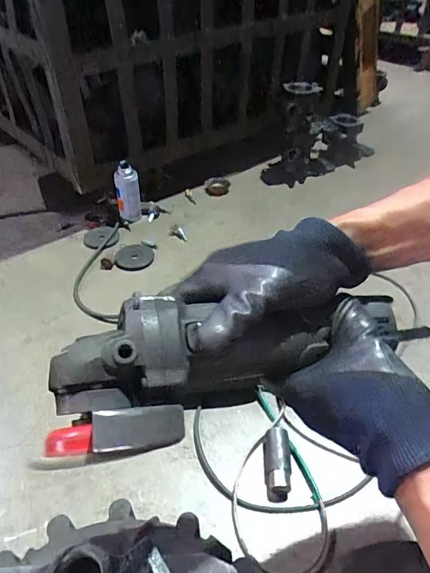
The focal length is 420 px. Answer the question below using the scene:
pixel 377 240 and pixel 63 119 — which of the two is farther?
pixel 63 119

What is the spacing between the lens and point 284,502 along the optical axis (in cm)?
57.7

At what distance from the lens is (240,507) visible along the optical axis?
570mm

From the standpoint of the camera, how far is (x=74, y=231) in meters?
1.079

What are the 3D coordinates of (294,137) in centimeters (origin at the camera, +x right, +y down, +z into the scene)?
(24.0, -44.9, 126.0)

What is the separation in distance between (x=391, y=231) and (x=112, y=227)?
87.9 cm

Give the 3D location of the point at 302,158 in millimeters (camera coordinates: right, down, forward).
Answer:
(272, -398, 1296)

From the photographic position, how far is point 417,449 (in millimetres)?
241

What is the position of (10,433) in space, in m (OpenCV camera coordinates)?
(-0.326, 0.234, 0.666)

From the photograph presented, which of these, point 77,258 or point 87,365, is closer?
point 87,365

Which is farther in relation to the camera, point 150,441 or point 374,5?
point 374,5

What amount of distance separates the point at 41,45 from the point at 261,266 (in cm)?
87.5

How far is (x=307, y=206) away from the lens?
1.322 meters

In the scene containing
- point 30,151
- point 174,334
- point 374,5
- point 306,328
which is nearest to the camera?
point 174,334

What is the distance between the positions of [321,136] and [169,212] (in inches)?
21.91

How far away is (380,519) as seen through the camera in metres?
0.560

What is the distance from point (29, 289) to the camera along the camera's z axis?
0.927m

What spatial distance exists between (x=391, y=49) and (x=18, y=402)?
2.510m

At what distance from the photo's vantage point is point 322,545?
0.544 m

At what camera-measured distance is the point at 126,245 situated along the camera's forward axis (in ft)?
3.398

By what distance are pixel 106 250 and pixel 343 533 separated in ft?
2.430

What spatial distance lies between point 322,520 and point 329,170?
108.3 centimetres

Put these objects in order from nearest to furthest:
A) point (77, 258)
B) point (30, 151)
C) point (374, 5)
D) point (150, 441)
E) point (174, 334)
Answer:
point (150, 441) → point (174, 334) → point (77, 258) → point (30, 151) → point (374, 5)
